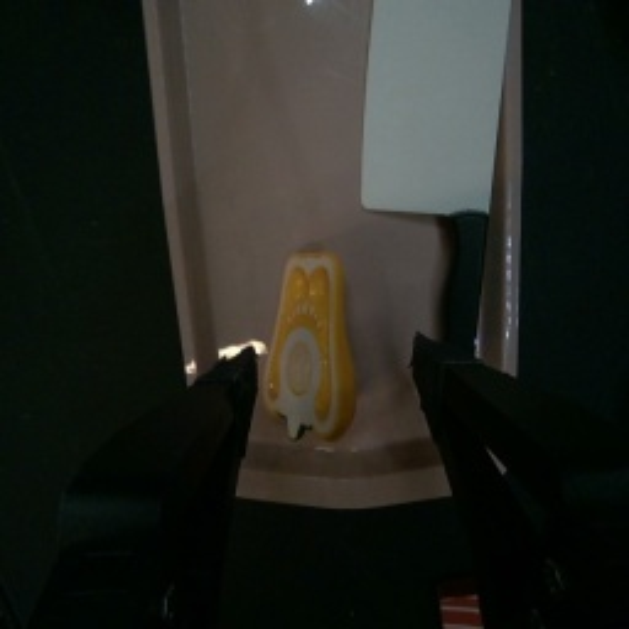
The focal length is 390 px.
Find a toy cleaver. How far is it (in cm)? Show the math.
Pixel: (438, 111)
Opposite edges: (362, 164), (489, 176)
Size in pixels = sqrt((489 - 362)^2 + (176 - 164)^2) = 128 px
Real size ≈ 5.7 cm
Depth = focal length * real size / size in pixels = 390 * 5.7 / 128 = 17.4 cm
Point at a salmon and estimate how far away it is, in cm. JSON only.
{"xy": [308, 369], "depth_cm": 17.5}
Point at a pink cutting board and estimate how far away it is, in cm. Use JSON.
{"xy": [234, 222], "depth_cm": 20.0}
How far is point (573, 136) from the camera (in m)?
0.171
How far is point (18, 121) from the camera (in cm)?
22.0
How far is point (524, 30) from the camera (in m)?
0.168
